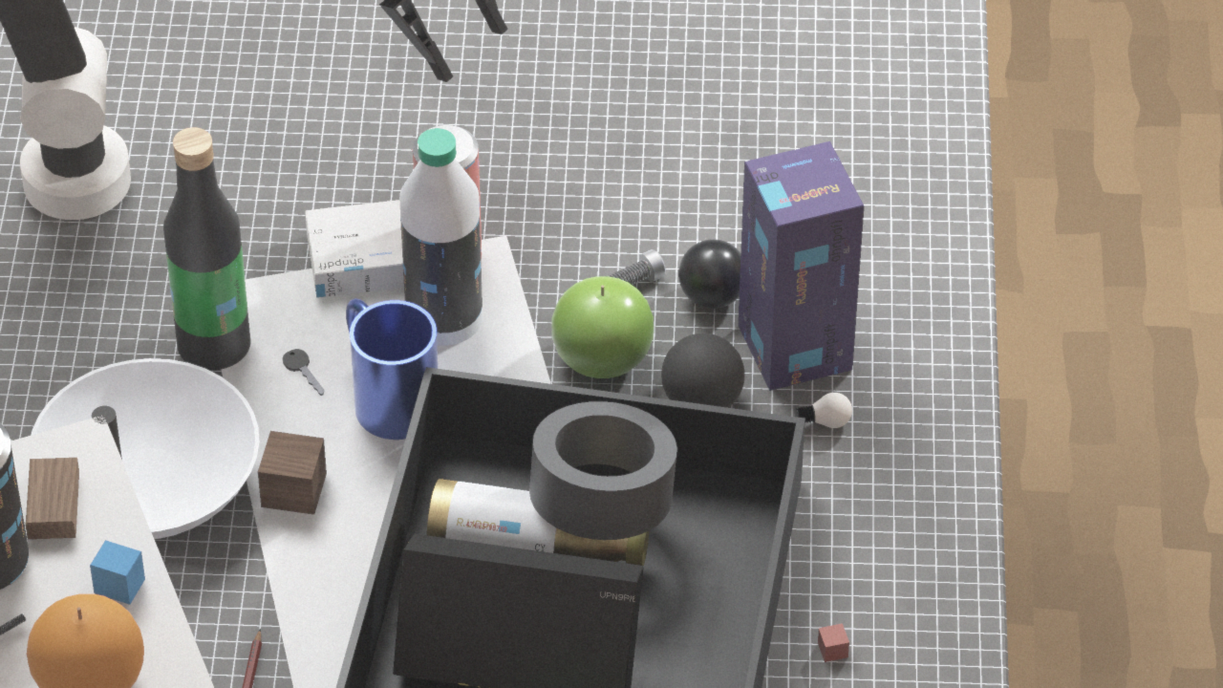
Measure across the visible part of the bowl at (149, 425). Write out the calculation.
True size ≈ 15.7 cm
Edge pixels: (88, 374), (233, 495)
Size in the image = √((233 − 88)² + (495 − 374)²) = 189 px
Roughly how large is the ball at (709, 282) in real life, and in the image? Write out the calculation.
True size ≈ 5.6 cm
Edge pixels: (709, 239), (709, 308)
Size in the image = 308 − 239 = 69 px
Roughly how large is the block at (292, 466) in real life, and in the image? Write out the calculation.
True size ≈ 6.0 cm
Edge pixels: (286, 510), (297, 435)
Size in the image = √((297 − 286)² + (510 − 435)²) = 76 px
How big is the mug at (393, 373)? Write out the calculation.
True size ≈ 11.0 cm
Edge pixels: (389, 301), (397, 438)
Size in the image = √((397 − 389)² + (438 − 301)²) = 137 px
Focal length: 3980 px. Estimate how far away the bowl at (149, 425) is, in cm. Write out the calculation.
Depth = focal length × true size ÷ size in the image = 3980 × 15.7 ÷ 189 = 330.6 cm
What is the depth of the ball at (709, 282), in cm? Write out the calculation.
Depth = focal length × true size ÷ size in the image = 3980 × 5.6 ÷ 69 = 323.0 cm
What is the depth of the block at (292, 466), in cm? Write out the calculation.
Depth = focal length × true size ÷ size in the image = 3980 × 6.0 ÷ 76 = 314.2 cm
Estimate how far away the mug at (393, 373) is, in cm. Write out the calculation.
Depth = focal length × true size ÷ size in the image = 3980 × 11.0 ÷ 137 = 319.6 cm
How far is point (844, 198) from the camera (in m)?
3.083
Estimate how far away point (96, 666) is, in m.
2.580
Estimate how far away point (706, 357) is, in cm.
314.1
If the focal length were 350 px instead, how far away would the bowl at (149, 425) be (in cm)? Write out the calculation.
Depth = focal length × true size ÷ size in the image = 350 × 15.7 ÷ 189 = 29.1 cm
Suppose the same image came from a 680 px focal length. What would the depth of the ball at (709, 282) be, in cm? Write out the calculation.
Depth = focal length × true size ÷ size in the image = 680 × 5.6 ÷ 69 = 55.2 cm
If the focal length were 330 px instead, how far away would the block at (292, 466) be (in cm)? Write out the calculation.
Depth = focal length × true size ÷ size in the image = 330 × 6.0 ÷ 76 = 26.1 cm
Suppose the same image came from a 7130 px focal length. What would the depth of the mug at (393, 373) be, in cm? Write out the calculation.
Depth = focal length × true size ÷ size in the image = 7130 × 11.0 ÷ 137 = 572.5 cm
